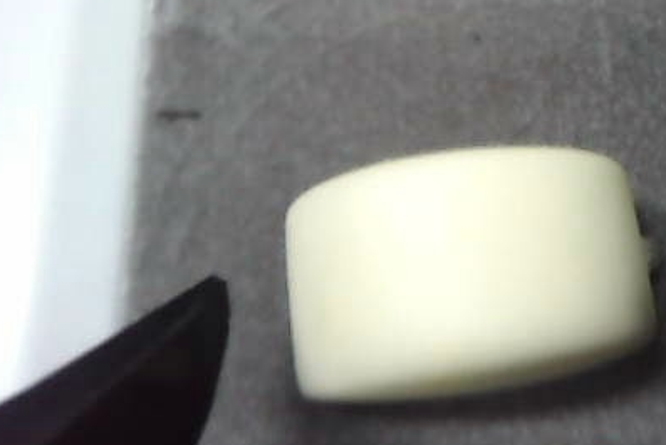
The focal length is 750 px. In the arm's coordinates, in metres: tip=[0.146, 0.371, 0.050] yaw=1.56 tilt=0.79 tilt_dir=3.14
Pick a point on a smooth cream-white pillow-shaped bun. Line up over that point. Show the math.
Smooth cream-white pillow-shaped bun: at (463, 271)
Spot straight below the gripper: (452, 300)
Error right in the picture ≈ 0.001 m
Error up in the picture ≈ 0.001 m
Picture right, in the arm's axes = (cos(yaw), sin(yaw)) = (cos(1.56), sin(1.56)) = (0.011, 1.000)
Picture up, in the arm's axes = (-sin(yaw), cos(yaw)) = (-1.000, 0.011)
Move = error right · picture right + error up · picture up = 0.001 · (0.011, 1.000) + 0.001 · (-1.000, 0.011) = (-0.001, 0.001) m
Goal = tip + move = (0.146, 0.371) + (-0.001, 0.001) = (0.145, 0.372) m
Distance to move = √((-0.001)² + 0.001²) = 0.001 m
Lined up before moving (within 0.02 m)? 0.001 < 0.02, so yes
